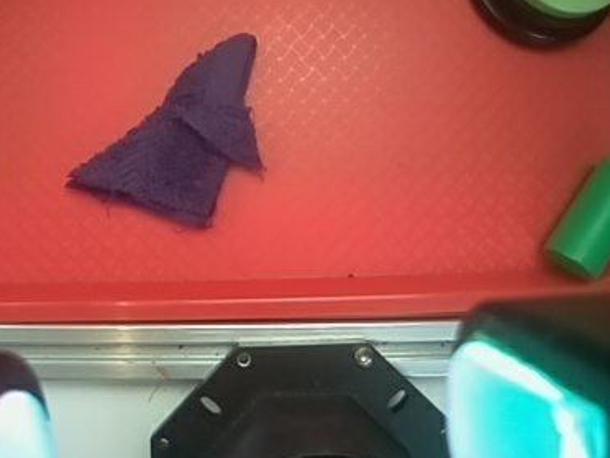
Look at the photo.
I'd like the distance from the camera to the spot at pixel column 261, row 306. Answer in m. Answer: 0.280 m
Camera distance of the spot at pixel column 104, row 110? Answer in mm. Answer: 277 mm
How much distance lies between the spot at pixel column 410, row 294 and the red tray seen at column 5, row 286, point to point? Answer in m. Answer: 0.212 m
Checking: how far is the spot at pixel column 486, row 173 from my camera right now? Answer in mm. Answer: 304 mm
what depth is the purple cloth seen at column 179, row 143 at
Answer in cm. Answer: 26.6 cm
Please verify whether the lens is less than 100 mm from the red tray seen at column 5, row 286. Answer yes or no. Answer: no
